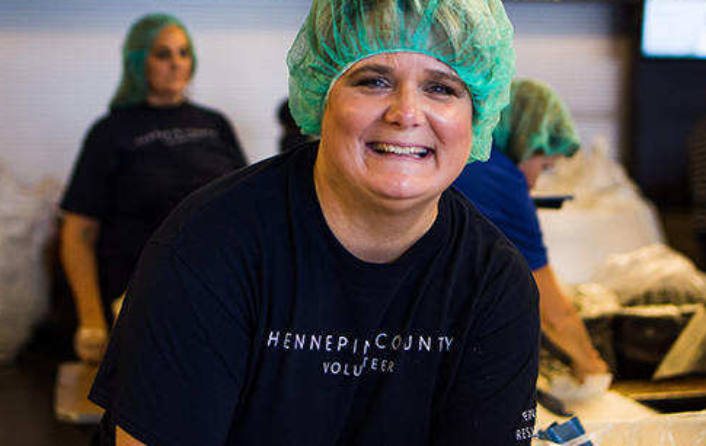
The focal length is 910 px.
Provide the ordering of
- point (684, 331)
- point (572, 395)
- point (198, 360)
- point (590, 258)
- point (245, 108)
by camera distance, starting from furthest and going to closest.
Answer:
point (245, 108) > point (590, 258) > point (684, 331) > point (572, 395) > point (198, 360)

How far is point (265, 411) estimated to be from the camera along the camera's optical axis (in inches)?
41.1

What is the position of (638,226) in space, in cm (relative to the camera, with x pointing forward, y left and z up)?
(501, -156, -2)

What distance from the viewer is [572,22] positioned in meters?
5.92

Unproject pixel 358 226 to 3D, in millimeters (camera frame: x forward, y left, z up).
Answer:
(1055, -7, -4)

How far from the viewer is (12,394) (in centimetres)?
444

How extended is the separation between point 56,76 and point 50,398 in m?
2.10

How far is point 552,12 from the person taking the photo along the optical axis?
5.89 meters

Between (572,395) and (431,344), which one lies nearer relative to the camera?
(431,344)

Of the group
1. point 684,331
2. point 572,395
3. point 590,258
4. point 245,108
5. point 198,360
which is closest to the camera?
point 198,360

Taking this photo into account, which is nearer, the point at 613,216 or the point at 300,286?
the point at 300,286

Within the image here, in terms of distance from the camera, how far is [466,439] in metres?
1.10

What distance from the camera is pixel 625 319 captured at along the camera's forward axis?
2.47 meters

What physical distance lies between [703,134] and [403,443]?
4.35m

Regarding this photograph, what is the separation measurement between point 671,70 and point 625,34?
1.26ft

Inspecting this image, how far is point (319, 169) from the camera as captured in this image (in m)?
1.08

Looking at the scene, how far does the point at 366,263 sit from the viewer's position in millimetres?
1063

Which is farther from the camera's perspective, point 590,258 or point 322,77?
point 590,258

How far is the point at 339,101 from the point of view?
1053 millimetres

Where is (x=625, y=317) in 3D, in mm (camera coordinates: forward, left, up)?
(2468, -734, -254)

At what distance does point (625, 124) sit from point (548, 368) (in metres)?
4.20

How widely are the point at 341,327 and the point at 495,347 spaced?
20cm

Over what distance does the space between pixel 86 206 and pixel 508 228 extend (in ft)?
4.65
